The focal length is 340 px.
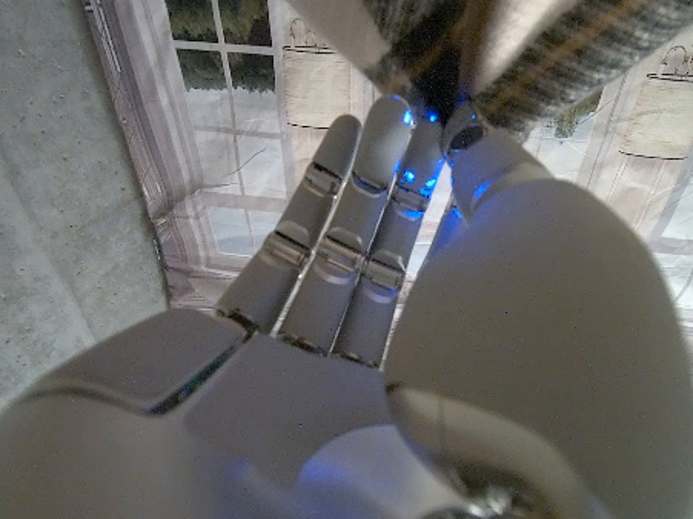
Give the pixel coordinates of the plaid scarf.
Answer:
(501,34)

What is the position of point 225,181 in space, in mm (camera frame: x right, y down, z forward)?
(-237, -141, 720)

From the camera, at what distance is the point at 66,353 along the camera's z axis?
675mm

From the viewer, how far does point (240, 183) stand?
0.71 metres

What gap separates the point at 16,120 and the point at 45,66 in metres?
0.10

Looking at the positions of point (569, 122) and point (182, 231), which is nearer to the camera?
point (569, 122)

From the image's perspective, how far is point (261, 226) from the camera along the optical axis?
755 mm

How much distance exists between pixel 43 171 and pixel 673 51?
995mm

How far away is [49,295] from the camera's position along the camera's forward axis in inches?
25.12

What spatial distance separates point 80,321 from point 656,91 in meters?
1.06

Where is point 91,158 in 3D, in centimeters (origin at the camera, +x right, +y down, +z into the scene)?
(-46.6, -17.0, 69.9)

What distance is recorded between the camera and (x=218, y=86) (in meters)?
0.64

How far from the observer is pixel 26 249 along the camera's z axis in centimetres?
59.7

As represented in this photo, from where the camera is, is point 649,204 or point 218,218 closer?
point 649,204

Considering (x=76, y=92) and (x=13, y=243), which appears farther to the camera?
(x=76, y=92)

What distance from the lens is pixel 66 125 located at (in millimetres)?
648

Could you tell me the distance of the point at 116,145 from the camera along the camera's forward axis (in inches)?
29.56

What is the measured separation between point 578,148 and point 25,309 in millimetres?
938
